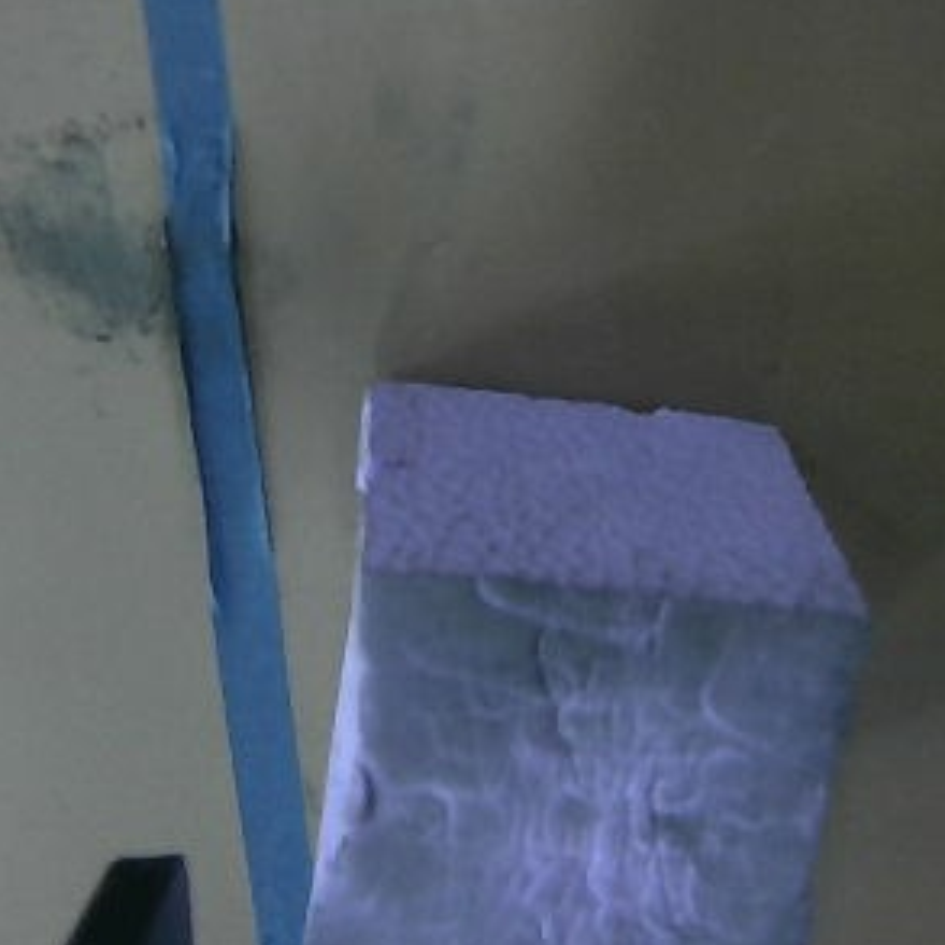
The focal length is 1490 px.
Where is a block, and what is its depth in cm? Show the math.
Pixel: (607, 643)
Edges: (341, 708), (831, 764)
Apparent size = sqrt((831 - 341)^2 + (764 - 708)^2) = 493 px
True size ≈ 5.5 cm
Distance from the camera = focal length * true size / apparent size = 1490 * 5.5 / 493 = 16.6 cm
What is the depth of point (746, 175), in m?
0.206
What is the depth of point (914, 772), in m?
0.236
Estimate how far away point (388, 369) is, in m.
0.213
